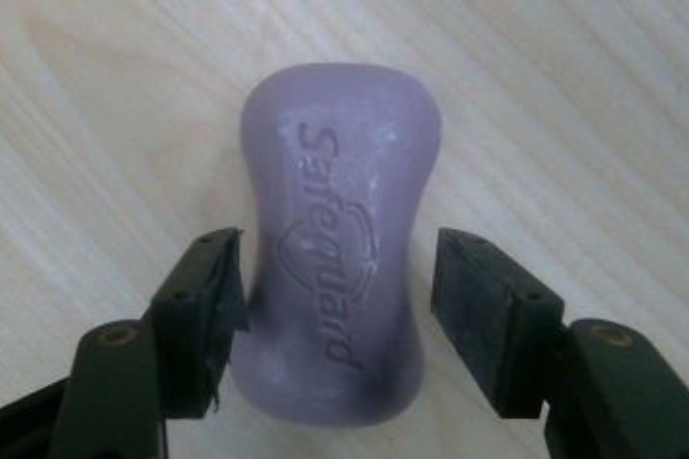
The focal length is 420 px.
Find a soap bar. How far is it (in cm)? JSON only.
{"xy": [335, 238], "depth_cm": 8.4}
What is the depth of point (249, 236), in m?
0.13
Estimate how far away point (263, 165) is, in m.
0.09
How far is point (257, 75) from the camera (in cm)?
13.0
